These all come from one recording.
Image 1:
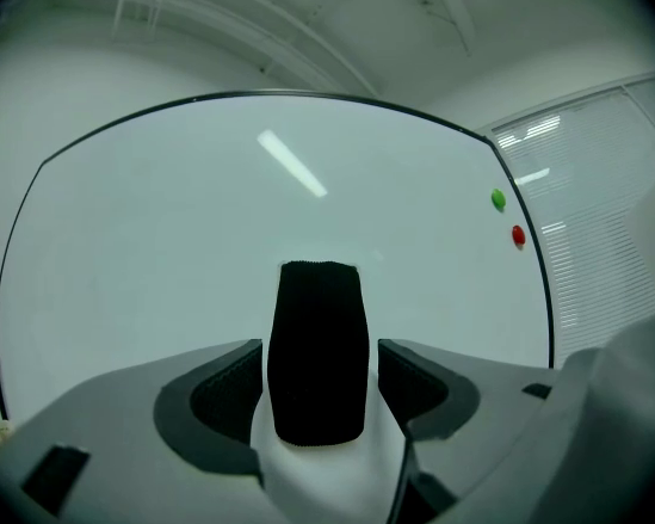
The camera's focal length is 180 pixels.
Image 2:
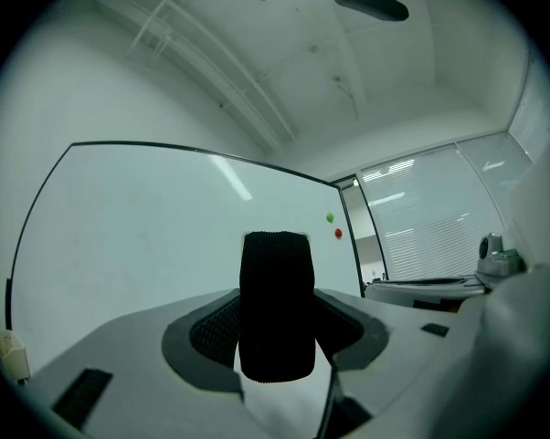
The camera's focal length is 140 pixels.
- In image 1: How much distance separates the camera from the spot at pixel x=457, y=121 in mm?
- 980 millimetres
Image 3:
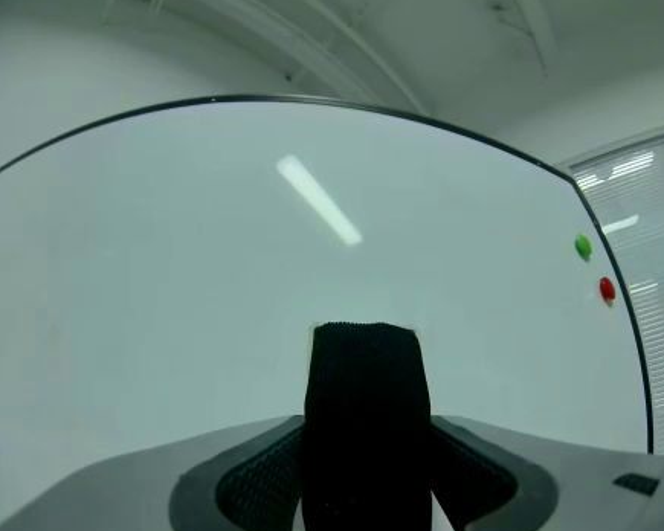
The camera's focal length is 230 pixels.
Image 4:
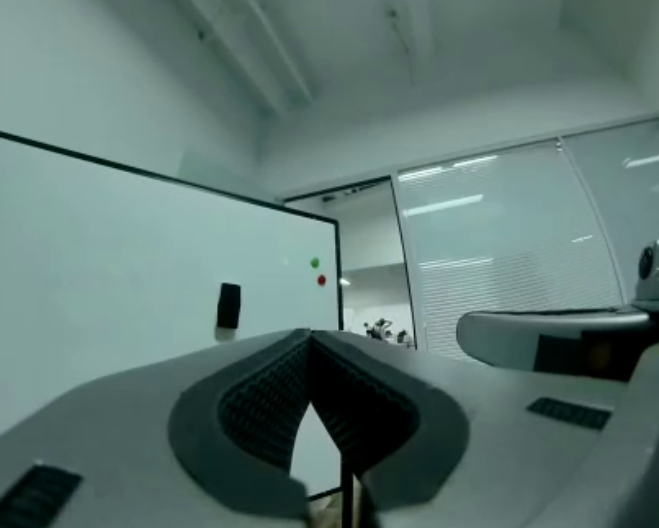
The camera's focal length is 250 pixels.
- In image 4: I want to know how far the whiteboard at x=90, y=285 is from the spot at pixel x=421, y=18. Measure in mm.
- 2651 millimetres
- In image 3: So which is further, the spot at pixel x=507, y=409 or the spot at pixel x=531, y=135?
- the spot at pixel x=531, y=135
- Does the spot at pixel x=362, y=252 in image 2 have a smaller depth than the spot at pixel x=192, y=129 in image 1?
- no
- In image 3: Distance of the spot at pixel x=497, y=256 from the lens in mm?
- 163 millimetres
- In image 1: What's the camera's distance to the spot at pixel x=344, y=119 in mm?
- 194 millimetres
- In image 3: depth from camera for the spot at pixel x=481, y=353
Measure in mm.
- 121 millimetres
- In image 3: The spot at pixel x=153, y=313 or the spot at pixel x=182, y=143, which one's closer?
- the spot at pixel x=153, y=313
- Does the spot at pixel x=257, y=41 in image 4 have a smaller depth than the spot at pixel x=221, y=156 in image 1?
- no
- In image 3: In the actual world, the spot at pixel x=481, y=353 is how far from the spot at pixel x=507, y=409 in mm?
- 43 millimetres
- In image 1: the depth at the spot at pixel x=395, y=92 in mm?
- 1230 millimetres
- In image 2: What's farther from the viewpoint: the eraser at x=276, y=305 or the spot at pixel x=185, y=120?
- the spot at pixel x=185, y=120
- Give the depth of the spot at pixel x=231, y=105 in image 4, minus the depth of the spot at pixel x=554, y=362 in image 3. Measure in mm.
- 1785 millimetres
